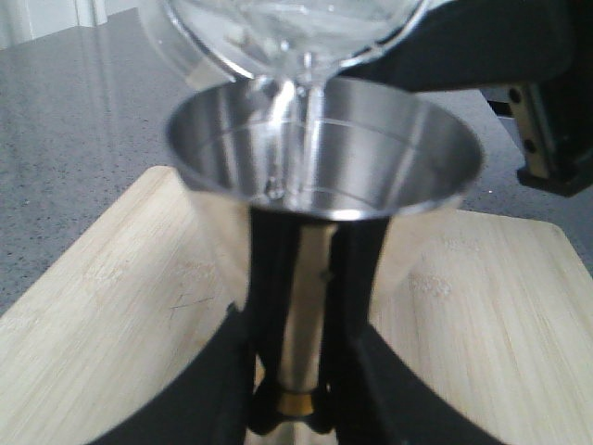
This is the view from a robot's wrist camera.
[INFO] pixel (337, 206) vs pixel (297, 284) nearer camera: pixel (297, 284)
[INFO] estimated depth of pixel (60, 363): 17.6 centimetres
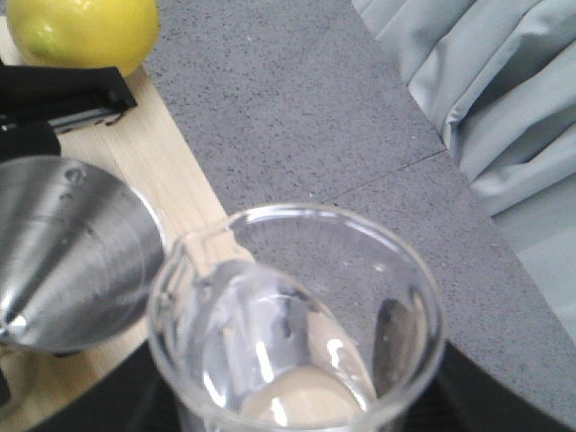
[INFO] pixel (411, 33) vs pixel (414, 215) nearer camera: pixel (414, 215)
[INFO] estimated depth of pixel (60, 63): 22.2 centimetres
